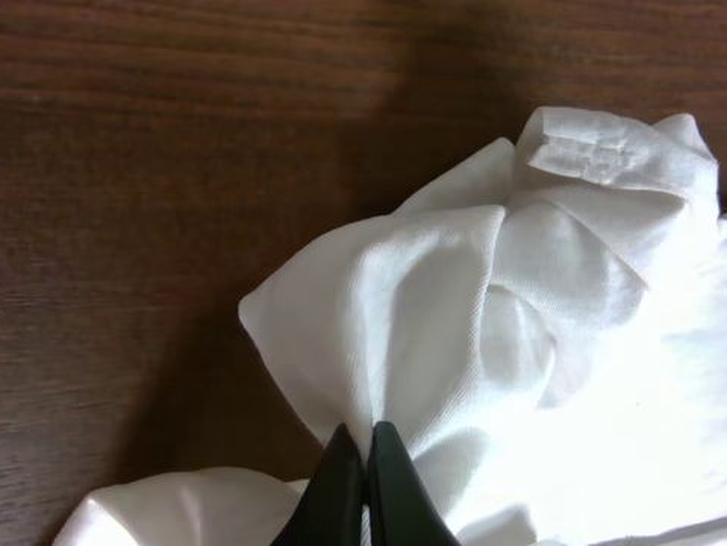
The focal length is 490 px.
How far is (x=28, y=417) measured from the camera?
0.143m

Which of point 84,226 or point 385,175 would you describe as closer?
point 84,226

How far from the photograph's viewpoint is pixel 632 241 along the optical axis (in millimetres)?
154

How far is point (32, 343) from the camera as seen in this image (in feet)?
0.459

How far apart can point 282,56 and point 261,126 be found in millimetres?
22

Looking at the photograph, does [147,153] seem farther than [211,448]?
No

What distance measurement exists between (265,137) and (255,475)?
108mm

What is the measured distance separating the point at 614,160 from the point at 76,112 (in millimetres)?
158

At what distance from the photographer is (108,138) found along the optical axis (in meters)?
0.137

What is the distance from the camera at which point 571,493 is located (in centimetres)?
19.4

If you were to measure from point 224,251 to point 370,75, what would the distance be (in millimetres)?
71

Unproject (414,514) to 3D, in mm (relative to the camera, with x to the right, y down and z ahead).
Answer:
(6, 30, 61)

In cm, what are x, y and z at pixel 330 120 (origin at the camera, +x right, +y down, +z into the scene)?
(-1.0, -4.7, 15.3)

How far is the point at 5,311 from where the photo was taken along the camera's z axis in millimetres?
137

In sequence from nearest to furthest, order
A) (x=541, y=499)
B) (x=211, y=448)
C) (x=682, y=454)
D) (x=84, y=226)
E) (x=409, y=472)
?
(x=409, y=472)
(x=84, y=226)
(x=211, y=448)
(x=541, y=499)
(x=682, y=454)

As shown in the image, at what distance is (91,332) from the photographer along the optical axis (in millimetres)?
144

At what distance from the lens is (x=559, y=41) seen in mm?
172
